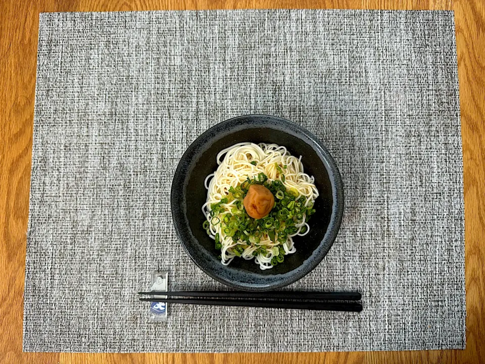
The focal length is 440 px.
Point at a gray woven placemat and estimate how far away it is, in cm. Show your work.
Pixel: (202, 86)
Edge pixels: (32, 180), (459, 168)
Span in pixels = √((459 − 32)² + (180 − 168)²) = 427 px
Physical span ≈ 45.4 cm
Depth = focal length × physical span ÷ span in pixels = 440 × 45.4 ÷ 427 = 46.8 cm
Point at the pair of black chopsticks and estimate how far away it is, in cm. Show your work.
Pixel: (264, 300)
Edge pixels: (138, 293), (361, 304)
Span in pixels = √((361 − 138)² + (304 − 293)²) = 223 px
Physical span ≈ 22.4 cm
Depth = focal length × physical span ÷ span in pixels = 440 × 22.4 ÷ 223 = 44.2 cm
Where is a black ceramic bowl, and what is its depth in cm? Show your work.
Pixel: (197, 196)
Edge pixels: (175, 174), (338, 227)
Span in pixels = √((338 − 175)² + (227 − 174)²) = 171 px
Physical span ≈ 15.8 cm
Depth = focal length × physical span ÷ span in pixels = 440 × 15.8 ÷ 171 = 40.7 cm
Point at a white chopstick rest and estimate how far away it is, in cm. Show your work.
Pixel: (159, 306)
Edge pixels: (158, 320), (159, 271)
Span in pixels = √((159 − 158)² + (320 − 271)²) = 49 px
Physical span ≈ 5.0 cm
Depth = focal length × physical span ÷ span in pixels = 440 × 5.0 ÷ 49 = 44.9 cm
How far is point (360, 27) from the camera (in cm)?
48.4
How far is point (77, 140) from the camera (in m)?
0.478
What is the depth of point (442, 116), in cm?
47.6
